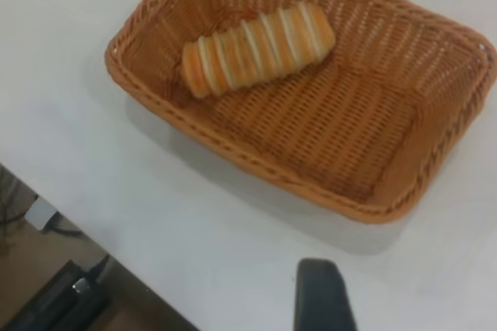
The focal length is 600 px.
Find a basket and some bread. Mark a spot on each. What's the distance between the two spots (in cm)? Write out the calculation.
Basket: pixel (354, 133), depth ≈ 55.7 cm
Bread: pixel (271, 46), depth ≈ 55.2 cm
Offset across the image ≈ 11.1 cm
Depth offset = 55.7 - 55.2 = 0.5 cm
Straight-line distance = √(offset across the image² + depth offset²) = √(11.1² + 0.5²) = 11.1 cm
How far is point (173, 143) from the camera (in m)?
0.582
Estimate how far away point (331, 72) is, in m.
0.586
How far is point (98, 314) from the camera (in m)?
1.428
